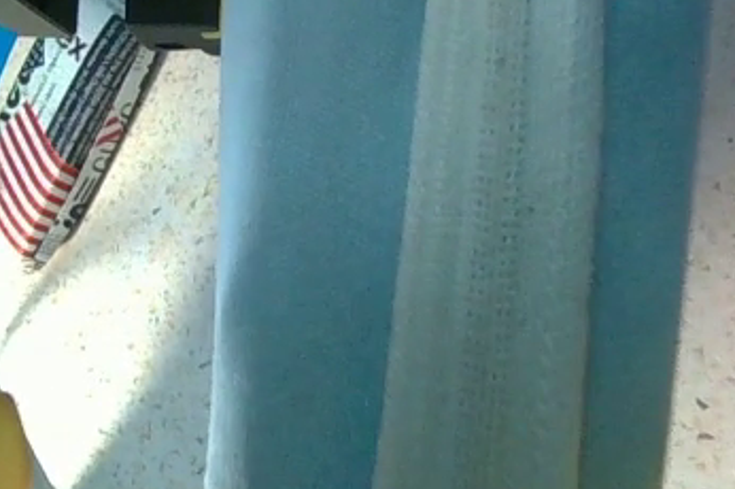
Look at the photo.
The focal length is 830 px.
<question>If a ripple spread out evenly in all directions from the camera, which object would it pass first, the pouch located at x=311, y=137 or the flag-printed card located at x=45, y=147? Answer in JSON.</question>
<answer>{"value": "the pouch"}</answer>
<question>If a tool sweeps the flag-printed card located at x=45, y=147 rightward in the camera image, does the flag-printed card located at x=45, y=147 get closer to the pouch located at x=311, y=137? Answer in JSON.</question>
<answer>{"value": "yes"}</answer>
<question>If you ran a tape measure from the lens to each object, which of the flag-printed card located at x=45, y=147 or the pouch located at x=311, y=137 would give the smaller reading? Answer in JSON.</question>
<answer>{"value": "the pouch"}</answer>
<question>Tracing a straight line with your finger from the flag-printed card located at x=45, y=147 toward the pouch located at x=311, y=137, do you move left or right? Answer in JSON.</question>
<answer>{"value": "right"}</answer>
